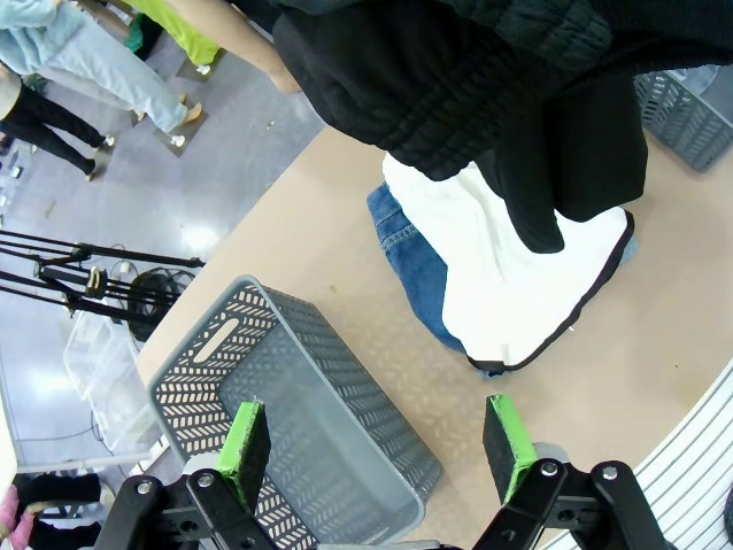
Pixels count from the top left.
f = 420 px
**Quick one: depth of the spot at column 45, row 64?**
46.6 in

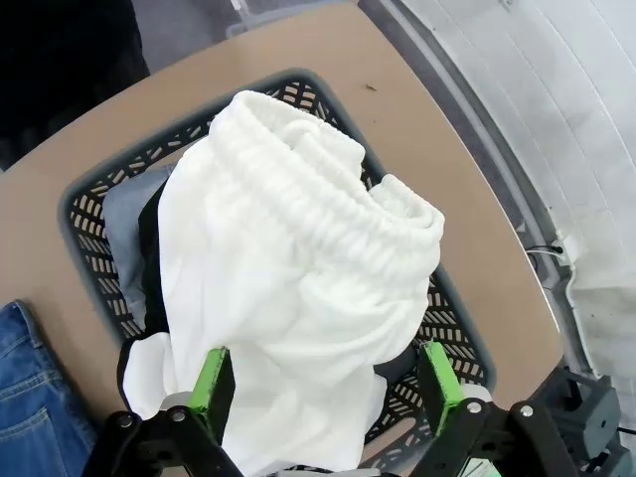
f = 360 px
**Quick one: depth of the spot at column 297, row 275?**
5.3 in

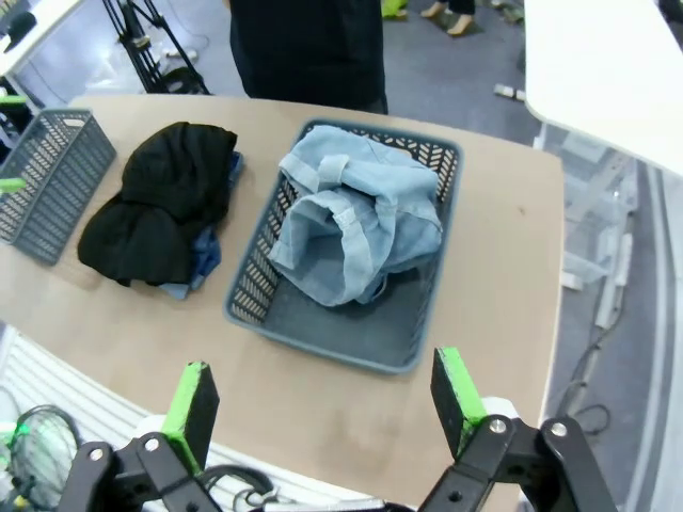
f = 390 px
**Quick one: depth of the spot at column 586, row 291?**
54.9 in

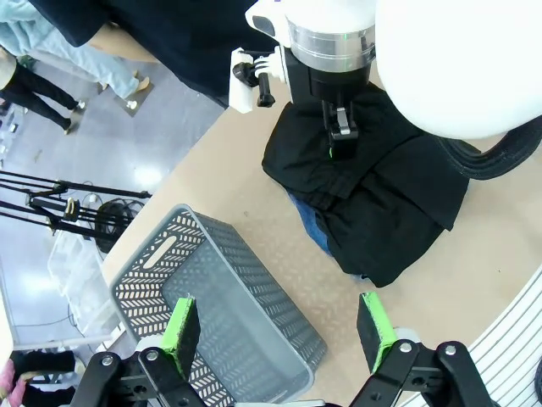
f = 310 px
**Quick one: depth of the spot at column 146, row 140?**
74.8 in

